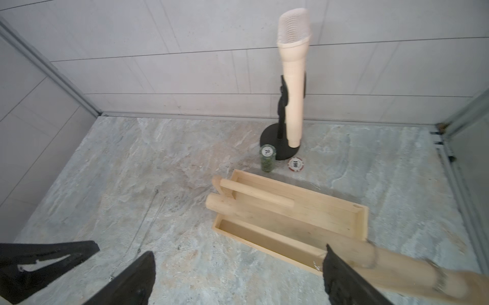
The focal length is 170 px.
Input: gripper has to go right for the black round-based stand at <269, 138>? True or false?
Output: true
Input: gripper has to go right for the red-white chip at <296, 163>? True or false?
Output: true
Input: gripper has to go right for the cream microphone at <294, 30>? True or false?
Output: true
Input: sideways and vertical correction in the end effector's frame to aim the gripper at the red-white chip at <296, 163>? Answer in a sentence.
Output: It's 6.2 inches right and 4.8 inches down.
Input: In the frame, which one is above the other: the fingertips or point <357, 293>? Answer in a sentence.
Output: In the frame, the fingertips are above point <357, 293>.
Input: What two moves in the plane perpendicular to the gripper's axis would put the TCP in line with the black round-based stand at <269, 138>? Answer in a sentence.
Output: Shift 3.5 inches right and 3.1 inches down.
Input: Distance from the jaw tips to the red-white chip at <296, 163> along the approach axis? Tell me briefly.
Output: About 13.8 inches, forward only.
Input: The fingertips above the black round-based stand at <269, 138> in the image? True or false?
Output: False.
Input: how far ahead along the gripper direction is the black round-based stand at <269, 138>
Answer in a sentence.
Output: I'd say 16.2 inches.
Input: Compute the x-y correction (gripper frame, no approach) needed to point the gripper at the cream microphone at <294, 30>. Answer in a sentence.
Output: Go 3.1 inches right and 5.3 inches up.
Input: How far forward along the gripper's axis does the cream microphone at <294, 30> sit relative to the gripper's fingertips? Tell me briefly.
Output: 8.9 inches.
